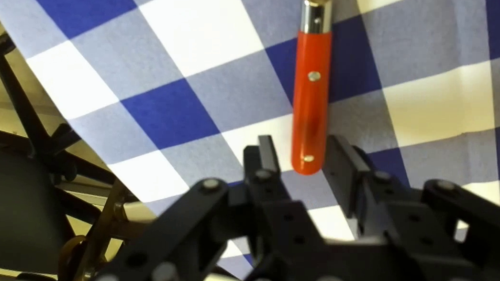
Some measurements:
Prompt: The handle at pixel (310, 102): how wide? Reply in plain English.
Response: The width of the handle at pixel (310, 102) is 0.6 in.

